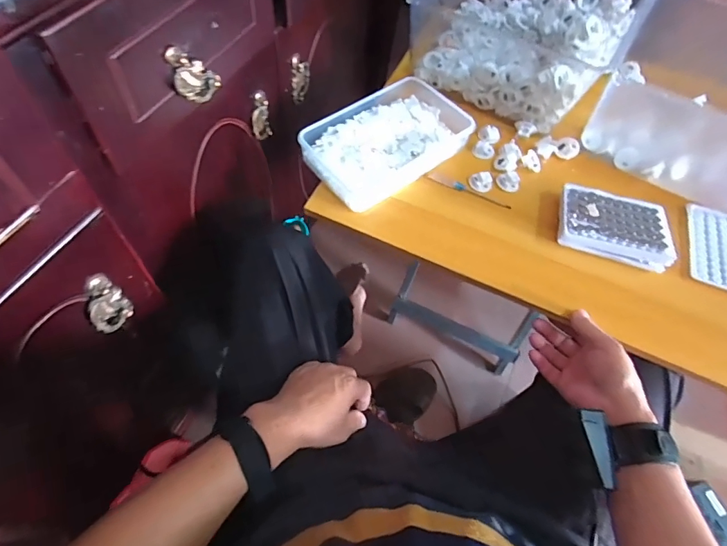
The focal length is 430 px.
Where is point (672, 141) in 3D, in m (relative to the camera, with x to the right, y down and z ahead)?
(0.456, -0.198, 0.674)

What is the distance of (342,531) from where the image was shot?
34.8cm

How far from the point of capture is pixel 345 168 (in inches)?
23.65

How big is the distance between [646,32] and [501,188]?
404 millimetres

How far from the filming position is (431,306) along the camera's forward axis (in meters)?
1.00

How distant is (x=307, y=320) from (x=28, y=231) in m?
0.33

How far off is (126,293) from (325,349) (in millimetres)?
249

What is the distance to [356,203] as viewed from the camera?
594 mm

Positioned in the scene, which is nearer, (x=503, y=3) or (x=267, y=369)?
(x=267, y=369)

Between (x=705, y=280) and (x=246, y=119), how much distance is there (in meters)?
0.64

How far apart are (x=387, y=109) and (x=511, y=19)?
0.27 metres

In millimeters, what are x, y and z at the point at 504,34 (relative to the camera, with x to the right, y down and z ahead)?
(232, -397, 715)

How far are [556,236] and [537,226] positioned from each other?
0.088 ft

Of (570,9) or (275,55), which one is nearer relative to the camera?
(275,55)

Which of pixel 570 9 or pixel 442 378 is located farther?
pixel 442 378

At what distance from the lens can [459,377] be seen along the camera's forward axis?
100.0 centimetres

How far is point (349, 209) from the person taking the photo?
603 millimetres

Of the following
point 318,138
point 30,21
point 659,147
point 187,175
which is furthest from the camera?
point 659,147

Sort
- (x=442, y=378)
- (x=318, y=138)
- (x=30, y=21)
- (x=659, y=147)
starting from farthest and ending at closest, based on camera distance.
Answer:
(x=442, y=378) → (x=659, y=147) → (x=318, y=138) → (x=30, y=21)

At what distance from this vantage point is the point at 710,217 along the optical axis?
638 millimetres

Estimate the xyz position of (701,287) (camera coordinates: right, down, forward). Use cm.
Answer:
(41.8, 1.5, 58.4)

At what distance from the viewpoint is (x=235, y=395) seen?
1.781 feet

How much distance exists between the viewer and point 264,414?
42.1cm
